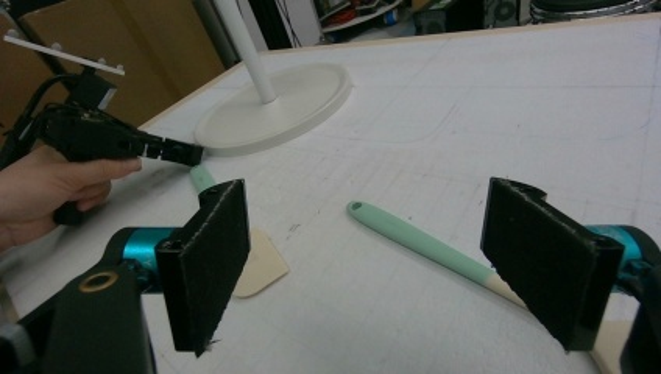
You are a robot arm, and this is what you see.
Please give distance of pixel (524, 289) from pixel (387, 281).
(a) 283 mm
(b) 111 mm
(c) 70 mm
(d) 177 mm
(b) 111 mm
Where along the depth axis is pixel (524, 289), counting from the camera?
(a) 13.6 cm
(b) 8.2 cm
(b) 8.2 cm
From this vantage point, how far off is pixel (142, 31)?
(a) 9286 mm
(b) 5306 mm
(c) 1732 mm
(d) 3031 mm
(c) 1732 mm
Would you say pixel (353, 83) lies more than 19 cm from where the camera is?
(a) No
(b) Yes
(b) Yes
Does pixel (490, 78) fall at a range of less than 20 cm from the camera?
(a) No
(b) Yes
(a) No
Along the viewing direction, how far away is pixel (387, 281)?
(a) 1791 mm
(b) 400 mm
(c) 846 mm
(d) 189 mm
(d) 189 mm
